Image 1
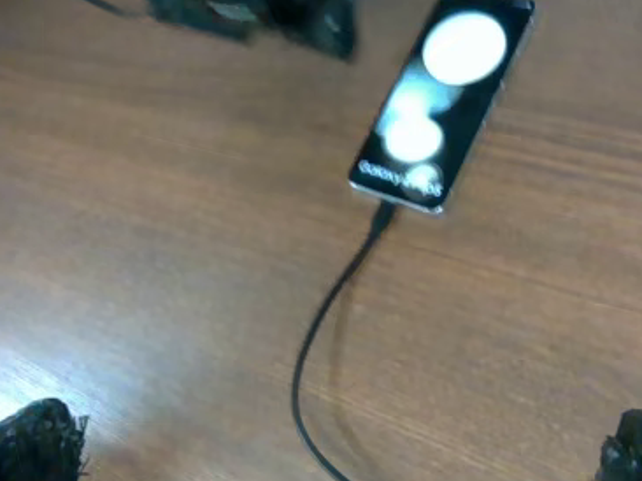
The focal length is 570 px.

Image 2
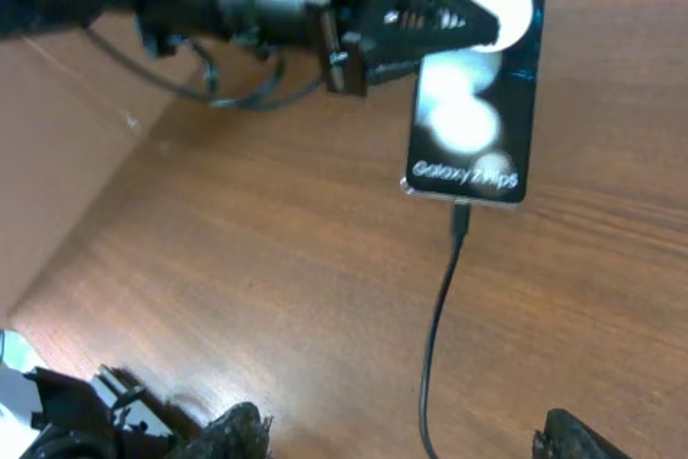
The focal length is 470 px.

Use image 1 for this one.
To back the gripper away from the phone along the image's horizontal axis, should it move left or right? left
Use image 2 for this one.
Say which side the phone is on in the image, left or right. right
